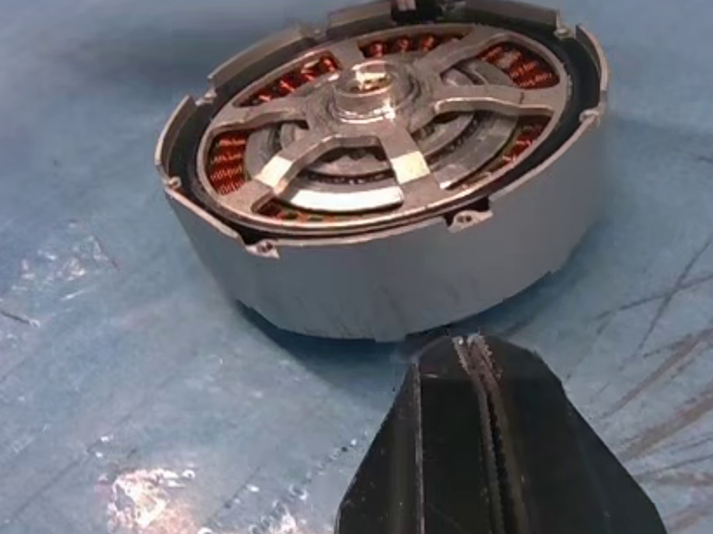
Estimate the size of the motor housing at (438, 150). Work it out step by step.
True span ≈ 9.1 cm
Opposite edges: (192, 242), (607, 88)
Span in the image = sqrt((607 - 192)^2 + (242 - 88)^2) = 443 px
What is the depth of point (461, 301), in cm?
13.2
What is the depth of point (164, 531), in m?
0.12
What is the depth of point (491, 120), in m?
0.14
